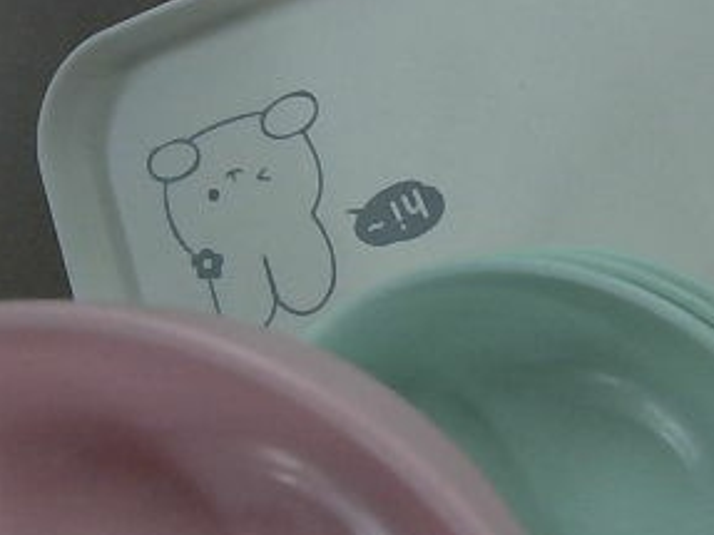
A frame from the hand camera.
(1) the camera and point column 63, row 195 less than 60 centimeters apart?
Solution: yes
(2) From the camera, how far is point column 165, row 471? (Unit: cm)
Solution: 21.6 centimeters
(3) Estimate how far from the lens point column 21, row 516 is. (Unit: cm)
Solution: 22.0 centimeters
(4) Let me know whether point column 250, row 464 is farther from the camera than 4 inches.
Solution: yes
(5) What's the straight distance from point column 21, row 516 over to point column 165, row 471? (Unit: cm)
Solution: 2.7 centimeters
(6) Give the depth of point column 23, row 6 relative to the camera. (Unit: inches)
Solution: 14.8 inches
